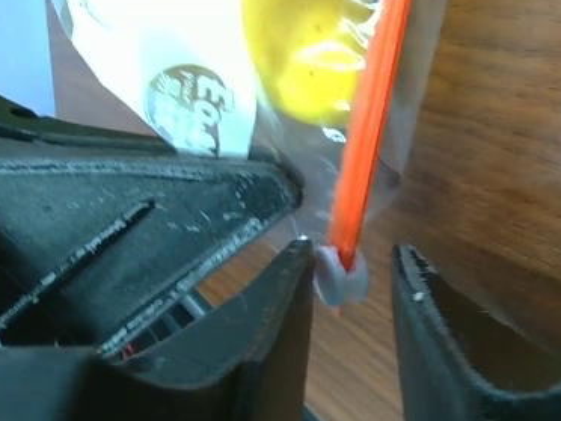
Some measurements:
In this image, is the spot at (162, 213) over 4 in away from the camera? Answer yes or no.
Yes.
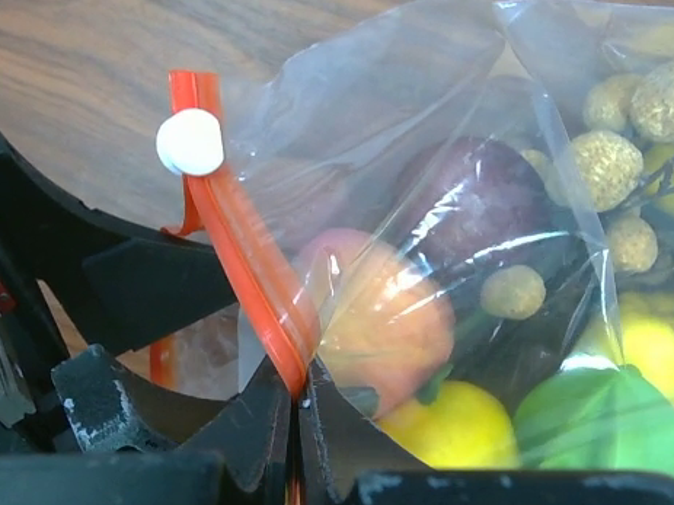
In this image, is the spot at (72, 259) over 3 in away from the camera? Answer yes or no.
Yes.
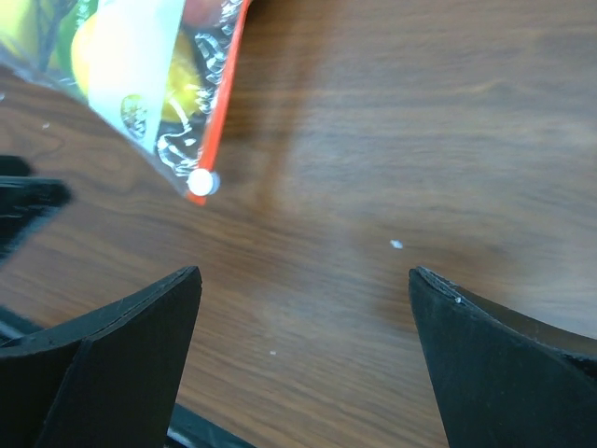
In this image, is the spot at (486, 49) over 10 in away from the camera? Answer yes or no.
No.
